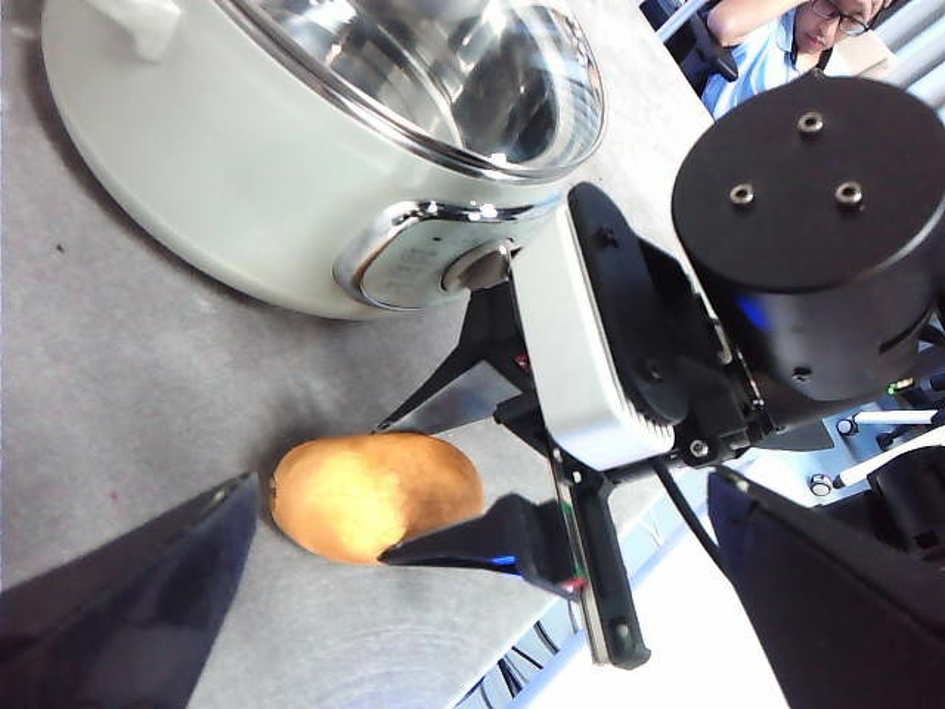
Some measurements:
From the viewpoint of someone looking back toward the camera, is the pot at (322, 151) on their right or left? Return JSON.
Answer:
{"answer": "right"}
Nudging the orange-brown potato sideways with fingers on its left side in the camera's view: away from the gripper or toward the gripper? Return JSON.
Answer:
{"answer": "toward the gripper"}
Would turning the camera right swing it away from or toward the pot at (322, 151)? Return JSON.
Answer:
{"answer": "away from"}
